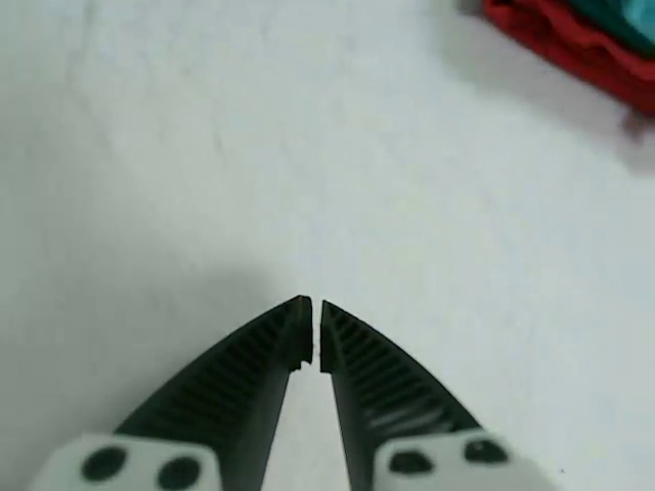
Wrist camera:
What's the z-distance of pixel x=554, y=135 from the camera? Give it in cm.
It's 18.9 cm away.

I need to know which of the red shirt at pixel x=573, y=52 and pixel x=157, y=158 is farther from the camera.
The red shirt at pixel x=573, y=52, I'd say.

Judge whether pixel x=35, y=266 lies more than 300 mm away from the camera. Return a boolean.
False

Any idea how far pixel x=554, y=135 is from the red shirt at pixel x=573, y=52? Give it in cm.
I'd say 3.5 cm.

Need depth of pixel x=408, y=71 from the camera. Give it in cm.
I'd estimate 18.3 cm.

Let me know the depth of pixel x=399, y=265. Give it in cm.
Approximately 16.2 cm.

